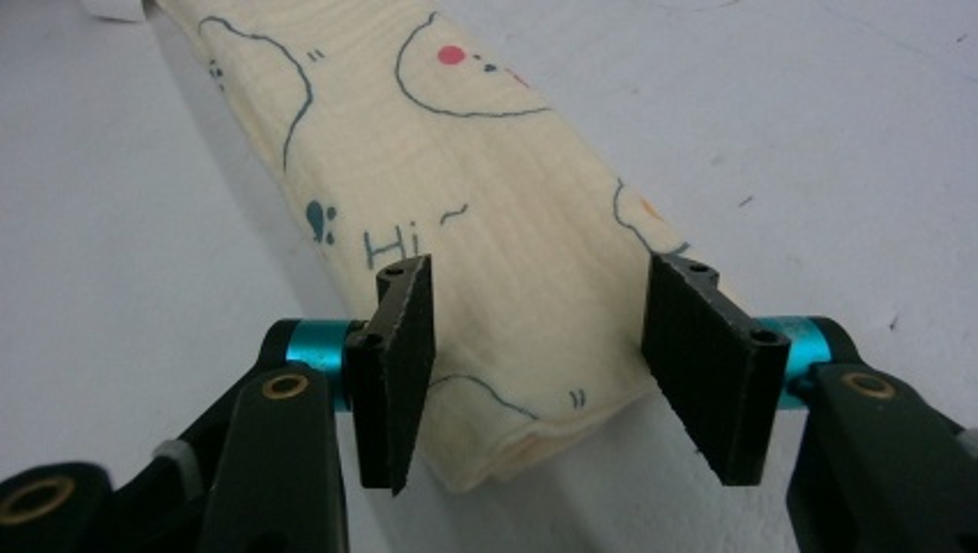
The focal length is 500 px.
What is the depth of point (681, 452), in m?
0.102
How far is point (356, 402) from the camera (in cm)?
6.7
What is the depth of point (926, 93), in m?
0.137
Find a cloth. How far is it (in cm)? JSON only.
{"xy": [430, 162], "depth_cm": 12.9}
